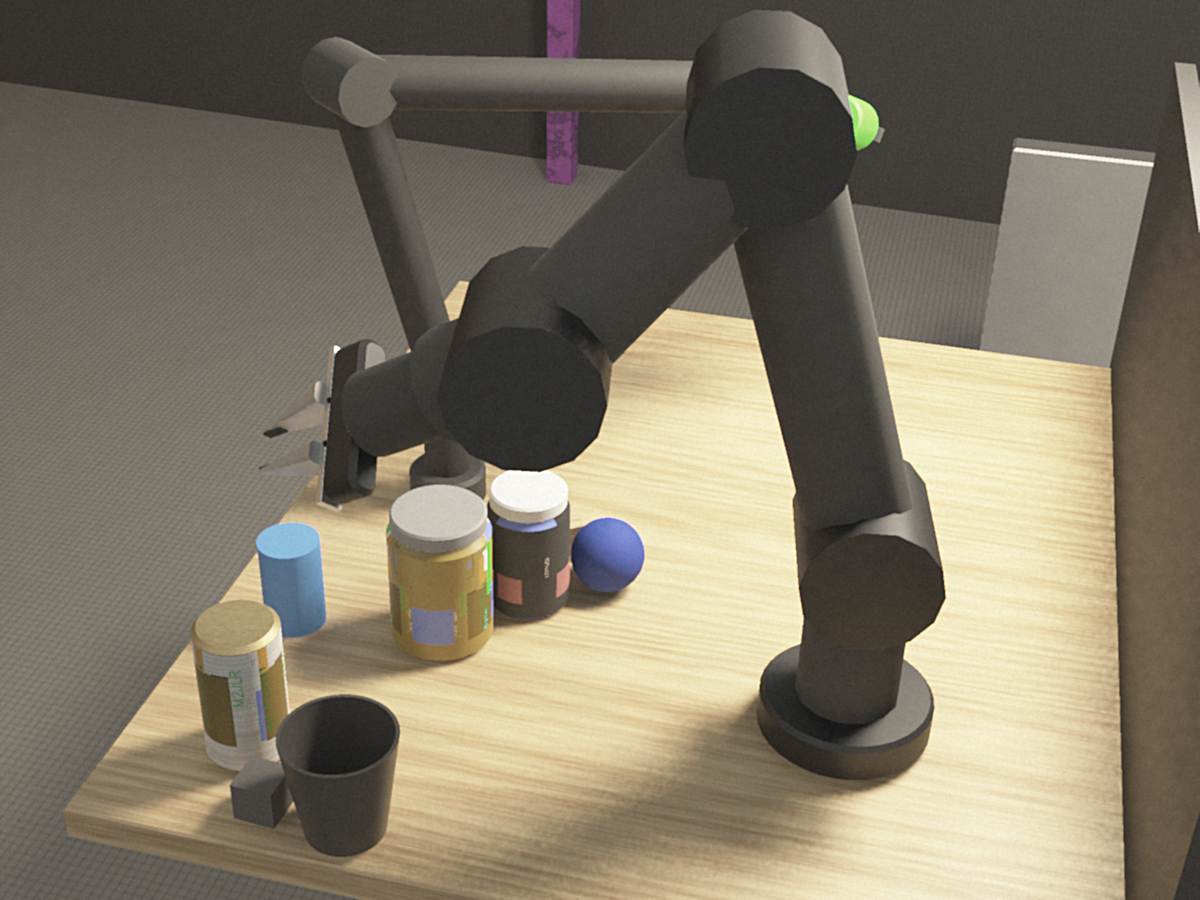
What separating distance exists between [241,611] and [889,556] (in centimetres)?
48.3

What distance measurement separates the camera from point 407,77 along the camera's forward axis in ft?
4.275

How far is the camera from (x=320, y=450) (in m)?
1.153

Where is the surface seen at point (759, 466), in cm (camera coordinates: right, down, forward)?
(16.1, 1.7, 164.0)

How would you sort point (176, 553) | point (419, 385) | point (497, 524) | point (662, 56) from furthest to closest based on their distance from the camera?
point (662, 56) > point (176, 553) > point (497, 524) > point (419, 385)

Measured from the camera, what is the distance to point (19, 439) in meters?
3.139

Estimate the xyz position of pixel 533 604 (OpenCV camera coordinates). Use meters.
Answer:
(-0.058, 0.134, 1.405)

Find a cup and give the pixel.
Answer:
(339, 749)

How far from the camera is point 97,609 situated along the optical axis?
269.6 centimetres

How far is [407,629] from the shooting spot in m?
1.355

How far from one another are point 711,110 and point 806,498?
315mm

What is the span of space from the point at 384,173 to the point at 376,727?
0.459 meters

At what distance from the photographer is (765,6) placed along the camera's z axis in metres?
4.006

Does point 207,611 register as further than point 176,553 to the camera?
No

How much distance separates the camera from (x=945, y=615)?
4.721 feet

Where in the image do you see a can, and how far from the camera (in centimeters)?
(240, 681), 120.1 centimeters

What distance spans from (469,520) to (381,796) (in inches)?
10.04

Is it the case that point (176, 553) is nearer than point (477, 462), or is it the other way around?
point (477, 462)

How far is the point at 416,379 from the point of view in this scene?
1067 millimetres
